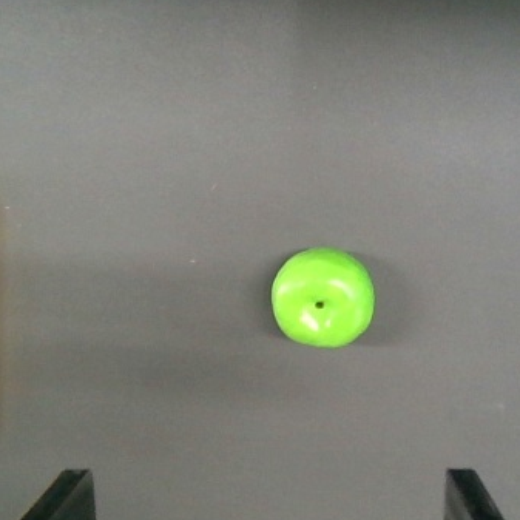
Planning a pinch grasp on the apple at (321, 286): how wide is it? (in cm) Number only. 7.5
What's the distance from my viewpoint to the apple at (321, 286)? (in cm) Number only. 42.8
